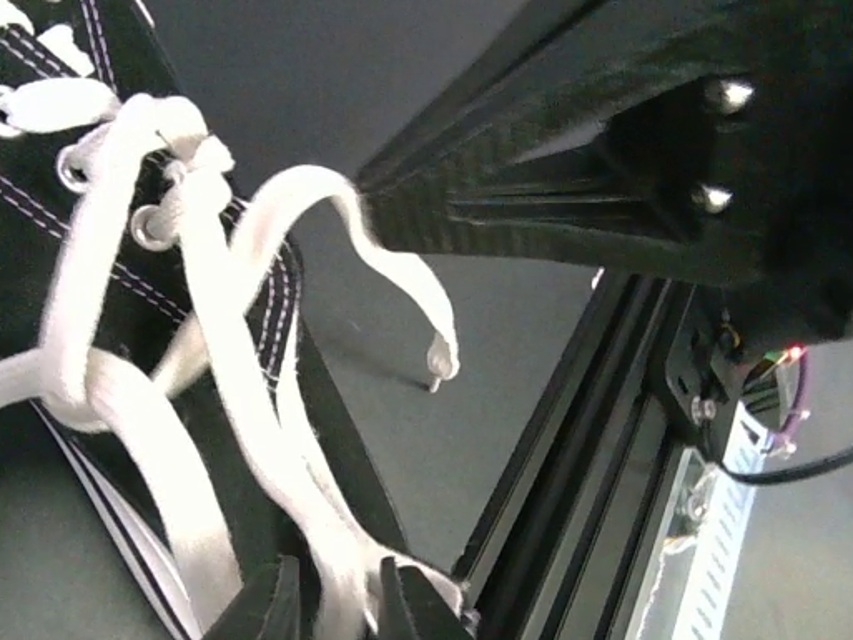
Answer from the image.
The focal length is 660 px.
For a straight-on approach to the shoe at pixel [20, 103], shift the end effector 2.3in to the left and 2.5in up.
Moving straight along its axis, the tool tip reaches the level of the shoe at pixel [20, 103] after 2.2in.
